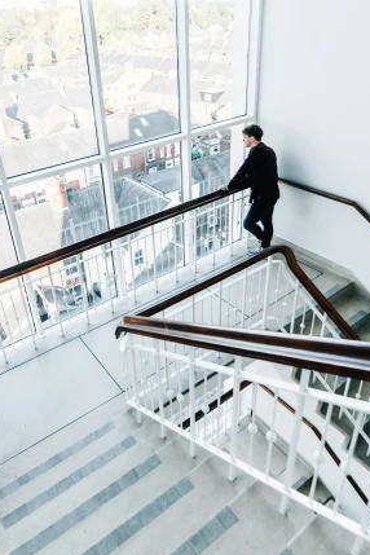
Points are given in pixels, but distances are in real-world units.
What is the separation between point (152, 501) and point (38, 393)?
138cm

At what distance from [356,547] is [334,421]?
6.67ft

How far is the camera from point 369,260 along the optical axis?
439cm

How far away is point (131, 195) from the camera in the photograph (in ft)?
14.2

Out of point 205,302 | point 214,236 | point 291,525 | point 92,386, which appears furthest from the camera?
point 214,236

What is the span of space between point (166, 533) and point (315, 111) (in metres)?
3.91

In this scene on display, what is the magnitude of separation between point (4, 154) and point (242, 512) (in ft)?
10.2

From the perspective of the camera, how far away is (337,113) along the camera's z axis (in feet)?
13.5

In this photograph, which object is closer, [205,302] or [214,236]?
[205,302]

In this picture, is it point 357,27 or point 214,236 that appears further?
point 214,236

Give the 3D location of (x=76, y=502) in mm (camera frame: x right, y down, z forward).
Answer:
(-619, 1235, 2442)

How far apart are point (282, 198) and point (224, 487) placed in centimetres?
350

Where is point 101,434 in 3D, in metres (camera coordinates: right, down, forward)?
(-0.59, 1.05, 2.95)

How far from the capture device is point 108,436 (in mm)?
2925

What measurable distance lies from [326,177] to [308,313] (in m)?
1.46

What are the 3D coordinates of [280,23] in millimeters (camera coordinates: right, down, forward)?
(995, -2689, 4166)

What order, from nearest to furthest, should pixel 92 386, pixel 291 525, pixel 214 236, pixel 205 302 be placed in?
pixel 291 525 < pixel 92 386 < pixel 205 302 < pixel 214 236

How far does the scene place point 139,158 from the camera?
417 cm

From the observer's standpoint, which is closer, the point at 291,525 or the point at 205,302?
the point at 291,525

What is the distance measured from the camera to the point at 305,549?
1.95 m

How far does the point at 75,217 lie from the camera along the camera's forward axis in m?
4.03

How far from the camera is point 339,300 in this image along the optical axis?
4559 millimetres

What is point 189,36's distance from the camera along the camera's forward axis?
393 centimetres
